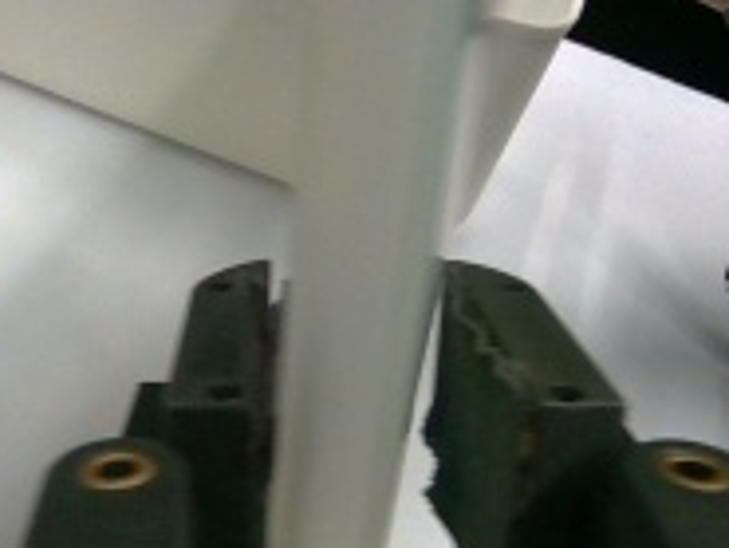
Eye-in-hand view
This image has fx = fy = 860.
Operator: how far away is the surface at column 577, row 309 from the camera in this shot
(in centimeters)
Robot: The depth is 32.4 cm.
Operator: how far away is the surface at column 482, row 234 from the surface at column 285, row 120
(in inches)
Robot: They're about 3.6 in apart.
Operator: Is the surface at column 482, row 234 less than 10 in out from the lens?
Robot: no
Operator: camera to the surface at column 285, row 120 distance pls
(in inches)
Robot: 12.0 in or so.
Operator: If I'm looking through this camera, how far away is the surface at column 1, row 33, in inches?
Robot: The surface at column 1, row 33 sits about 12.3 in away.
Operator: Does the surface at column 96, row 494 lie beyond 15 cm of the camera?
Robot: no
